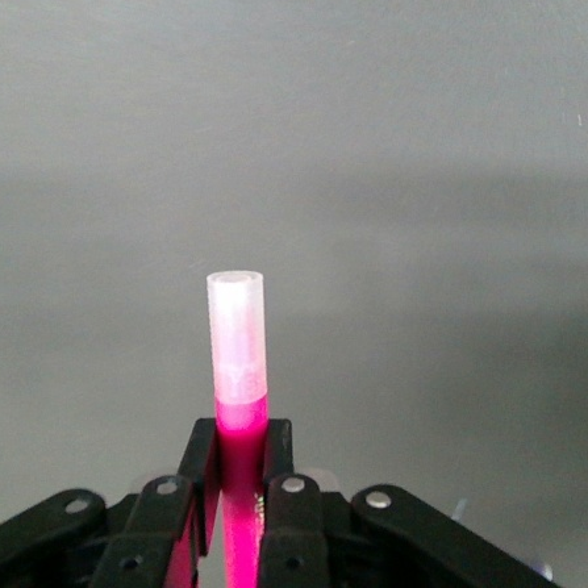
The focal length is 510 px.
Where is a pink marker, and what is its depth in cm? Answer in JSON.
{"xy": [236, 292], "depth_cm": 14.4}
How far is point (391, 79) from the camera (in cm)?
27.7
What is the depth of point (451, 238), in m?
0.308
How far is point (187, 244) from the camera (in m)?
0.321
